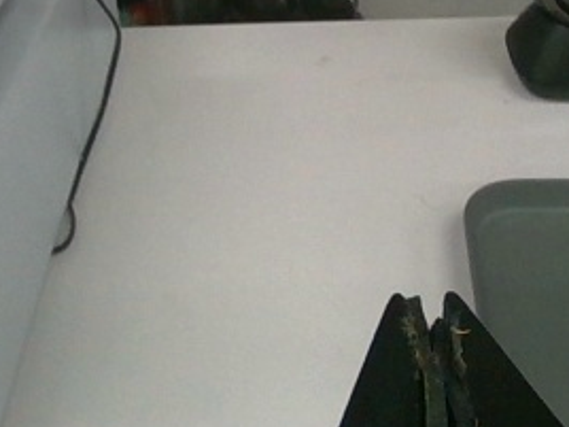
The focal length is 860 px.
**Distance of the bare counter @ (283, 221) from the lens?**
Roughly 48.3 centimetres from the viewpoint.

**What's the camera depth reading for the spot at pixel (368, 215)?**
Estimated at 48.2 centimetres.

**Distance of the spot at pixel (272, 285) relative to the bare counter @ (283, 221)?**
The distance is about 5.1 centimetres.

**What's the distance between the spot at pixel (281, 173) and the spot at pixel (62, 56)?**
Roughly 14.2 centimetres.

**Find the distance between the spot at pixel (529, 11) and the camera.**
57.6 centimetres, roughly.

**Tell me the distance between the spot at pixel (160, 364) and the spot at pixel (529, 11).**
Somewhere around 35.2 centimetres.

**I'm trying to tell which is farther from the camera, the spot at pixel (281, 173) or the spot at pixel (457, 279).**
the spot at pixel (281, 173)

